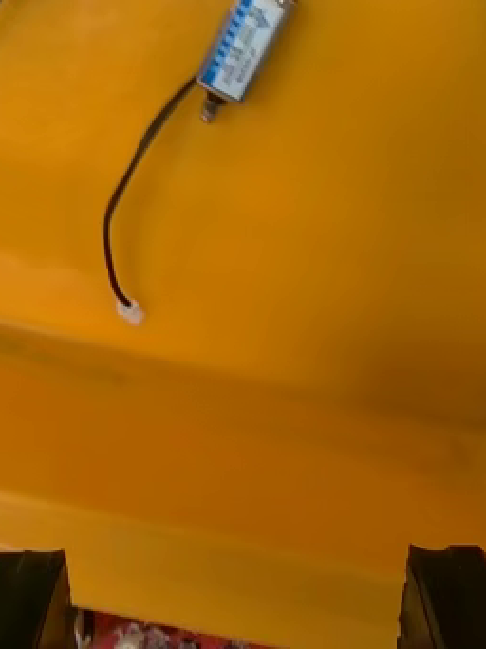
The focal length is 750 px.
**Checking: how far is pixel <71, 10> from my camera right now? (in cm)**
approximately 18.9 cm

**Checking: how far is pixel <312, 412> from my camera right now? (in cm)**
approximately 23.6 cm

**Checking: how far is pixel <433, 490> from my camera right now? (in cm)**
approximately 21.6 cm

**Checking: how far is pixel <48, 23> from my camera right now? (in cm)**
approximately 19.0 cm

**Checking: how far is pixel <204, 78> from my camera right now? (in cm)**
approximately 18.3 cm

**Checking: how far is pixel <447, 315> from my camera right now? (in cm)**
approximately 22.7 cm

